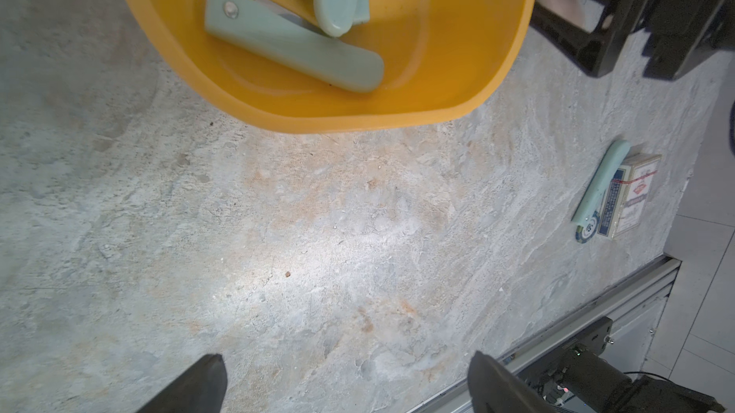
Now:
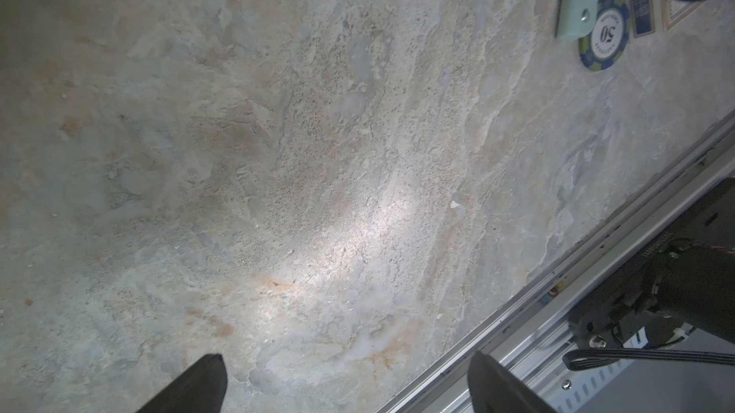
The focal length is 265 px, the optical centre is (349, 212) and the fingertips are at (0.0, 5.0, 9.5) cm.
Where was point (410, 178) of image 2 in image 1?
[491, 268]
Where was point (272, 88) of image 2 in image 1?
[461, 199]
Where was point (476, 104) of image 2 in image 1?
[531, 240]
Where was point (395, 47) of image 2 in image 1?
[515, 200]
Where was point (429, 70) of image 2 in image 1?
[522, 216]
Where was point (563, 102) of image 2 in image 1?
[561, 252]
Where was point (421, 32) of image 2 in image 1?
[527, 197]
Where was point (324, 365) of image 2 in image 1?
[400, 368]
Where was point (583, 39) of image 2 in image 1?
[580, 226]
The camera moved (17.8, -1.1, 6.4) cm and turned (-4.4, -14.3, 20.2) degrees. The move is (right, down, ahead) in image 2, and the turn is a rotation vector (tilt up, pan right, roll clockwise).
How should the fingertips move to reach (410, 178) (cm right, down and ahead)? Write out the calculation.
Same point in image 1: (491, 268)
Lens distortion: small
Corrected for the turn = (491, 268) rotated by (4.4, 14.3, -20.2) degrees = (599, 181)
Disparity in x = 599 - 410 = 189 px
Pixels from centre = 599 - 349 = 250 px
Depth = (focal length * move right - pixels from centre * move ahead) / disparity = (265 * 17.8 - 250 * 6.4) / 189 = (4717 - 1600) / 189 = 3117 / 189 = 16.5 cm
Right of the camera = (x - centre x) * depth / focal length = (410 - 349) * 16.5 / 265 = 3.8 cm
Down from the camera = (y - centre y) * depth / focal length = (178 - 212) * 16.5 / 265 = -2.1 cm
From the fingertips = (right, down, depth) - fingertips = (3.8, -2.1, 16.5) - (0.0, 5.0, 9.5) = (3.8, -7.1, 7.0) cm
Is that point where the fingertips would close? no
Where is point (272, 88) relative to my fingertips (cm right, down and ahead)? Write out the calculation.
Same point in image 1: (461, 199)
Lens distortion: small
Corrected for the turn = (461, 199) rotated by (4.4, 14.3, -20.2) degrees = (533, 118)
Disparity in x = 533 - 272 = 261 px
Pixels from centre = 533 - 349 = 184 px
Depth = (focal length * move right - pixels from centre * move ahead) / disparity = (265 * 17.8 - 184 * 6.4) / 261 = (4717 - 1177.6) / 261 = 3539.4 / 261 = 13.6 cm
Right of the camera ≈ -4.0 cm
Down from the camera ≈ -6.0 cm
From the fingertips = (right, down, depth) - fingertips = (-4.0, -6.0, 13.6) - (0.0, 5.0, 9.5) = (-4.0, -11.0, 4.1) cm
Is that point where the fingertips would close? no
